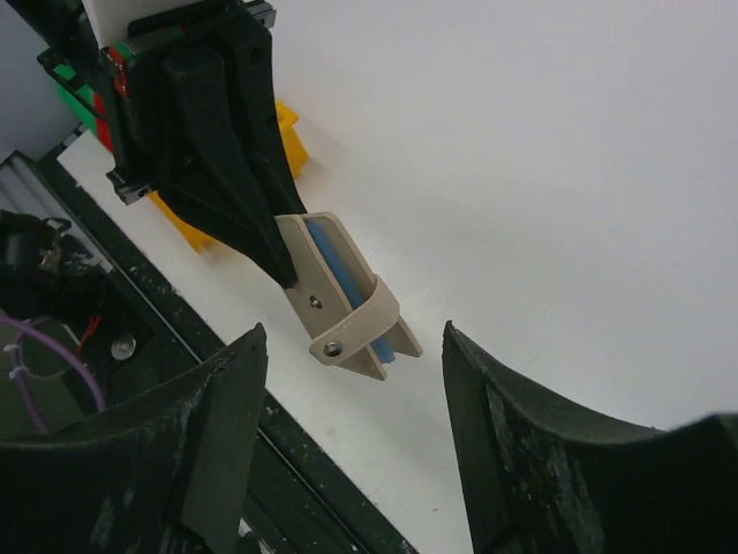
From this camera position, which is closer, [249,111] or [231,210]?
[249,111]

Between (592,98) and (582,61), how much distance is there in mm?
54

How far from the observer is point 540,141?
49.5 centimetres

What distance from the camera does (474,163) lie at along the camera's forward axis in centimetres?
50.1

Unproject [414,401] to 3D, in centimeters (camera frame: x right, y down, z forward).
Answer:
(4.0, 11.5, 43.0)

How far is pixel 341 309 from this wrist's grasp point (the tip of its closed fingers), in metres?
0.085

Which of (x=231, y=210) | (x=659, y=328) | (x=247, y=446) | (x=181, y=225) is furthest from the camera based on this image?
(x=181, y=225)

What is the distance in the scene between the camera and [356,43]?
0.593 metres

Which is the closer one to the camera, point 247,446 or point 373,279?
point 247,446

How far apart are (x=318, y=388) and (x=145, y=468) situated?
1.288ft

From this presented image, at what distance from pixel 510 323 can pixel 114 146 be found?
1.168 feet

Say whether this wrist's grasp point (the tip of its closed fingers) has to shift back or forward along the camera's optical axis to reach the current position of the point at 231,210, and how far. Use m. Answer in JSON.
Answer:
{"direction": "forward", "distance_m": 0.079}

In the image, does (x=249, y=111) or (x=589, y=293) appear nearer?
(x=249, y=111)

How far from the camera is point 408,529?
0.395 m

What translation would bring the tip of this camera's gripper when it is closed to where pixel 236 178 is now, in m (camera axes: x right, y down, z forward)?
(-0.056, -0.066, 0.059)

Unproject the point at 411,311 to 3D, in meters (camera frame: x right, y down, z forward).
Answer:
(0.039, 0.032, 0.459)

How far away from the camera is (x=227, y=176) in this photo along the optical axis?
0.670 ft

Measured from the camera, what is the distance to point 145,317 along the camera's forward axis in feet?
1.692

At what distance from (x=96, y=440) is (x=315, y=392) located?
1.305 ft

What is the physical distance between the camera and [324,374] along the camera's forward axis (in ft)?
1.493

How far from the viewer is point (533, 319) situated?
1.422 ft

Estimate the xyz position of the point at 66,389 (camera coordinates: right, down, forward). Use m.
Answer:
(-0.345, 0.124, 0.504)

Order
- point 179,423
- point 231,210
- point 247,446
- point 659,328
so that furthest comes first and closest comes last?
point 659,328, point 231,210, point 247,446, point 179,423

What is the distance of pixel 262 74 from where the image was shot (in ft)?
0.646

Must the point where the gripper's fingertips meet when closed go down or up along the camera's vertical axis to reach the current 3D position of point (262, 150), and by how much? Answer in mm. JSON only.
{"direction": "up", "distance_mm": 81}

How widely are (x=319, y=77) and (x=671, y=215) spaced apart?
0.438 metres
